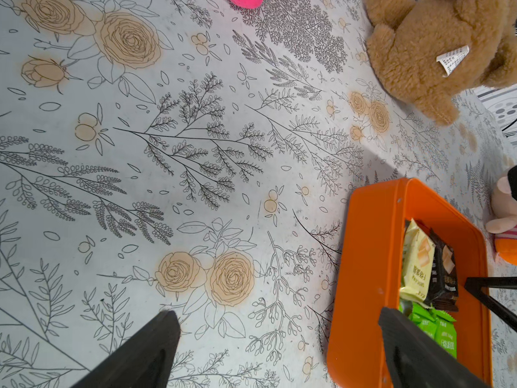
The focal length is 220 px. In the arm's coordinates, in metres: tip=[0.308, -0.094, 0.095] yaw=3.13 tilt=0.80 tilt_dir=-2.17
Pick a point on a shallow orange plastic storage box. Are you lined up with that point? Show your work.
Shallow orange plastic storage box: at (390, 202)
Going straight down, the gripper lands at: (218, 281)
Offset right in the picture ≈ 0.143 m
Offset up in the picture ≈ 0.062 m
Picture right, in the arm's axes = (cos(yaw), sin(yaw)) = (cos(3.13), sin(3.13)) = (-1.000, 0.012)
Picture up, in the arm's axes = (-sin(yaw), cos(yaw)) = (-0.012, -1.000)
Move = offset right × picture right + offset up × picture up = 0.143 × (-1.000, 0.012) + 0.062 × (-0.012, -1.000) = (-0.144, -0.060) m
Target = tip + move = (0.308, -0.094) + (-0.144, -0.060) = (0.164, -0.154) m
Distance to move = √((-0.144)² + (-0.060)²) = 0.156 m
Lined up (within 0.02 m)? 0.156 ≥ 0.02, so no
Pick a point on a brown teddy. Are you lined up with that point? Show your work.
Brown teddy: at (420, 30)
Going straight down, the gripper lands at: (218, 281)
Offset right in the picture ≈ 0.199 m
Offset up in the picture ≈ 0.248 m
Picture right, in the arm's axes = (cos(yaw), sin(yaw)) = (cos(3.13), sin(3.13)) = (-1.000, 0.012)
Picture up, in the arm's axes = (-sin(yaw), cos(yaw)) = (-0.012, -1.000)
Move = offset right × picture right + offset up × picture up = 0.199 × (-1.000, 0.012) + 0.248 × (-0.012, -1.000) = (-0.202, -0.246) m
Target = tip + move = (0.308, -0.094) + (-0.202, -0.246) = (0.106, -0.340) m
Distance to move = √((-0.202)² + (-0.246)²) = 0.318 m
Lined up (within 0.02 m)? 0.318 ≥ 0.02, so no
